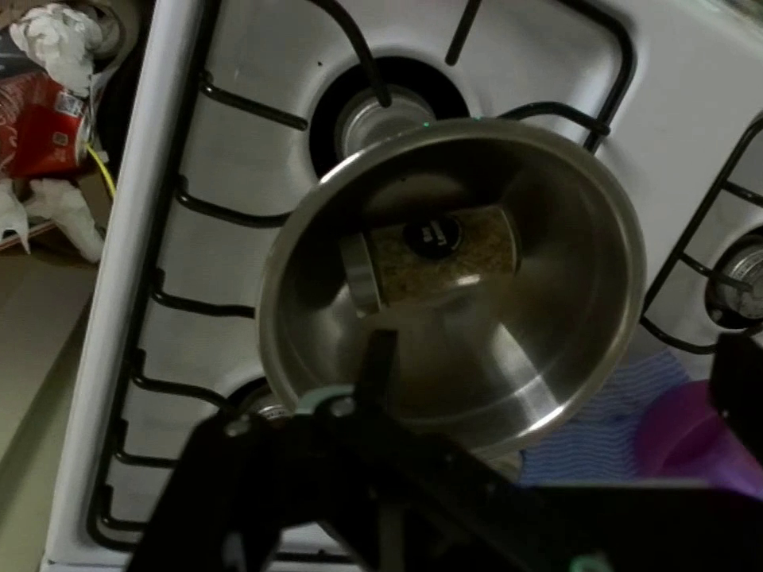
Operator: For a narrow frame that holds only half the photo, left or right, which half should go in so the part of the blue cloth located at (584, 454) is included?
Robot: right
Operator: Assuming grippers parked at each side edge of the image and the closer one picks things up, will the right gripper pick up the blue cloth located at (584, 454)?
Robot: yes
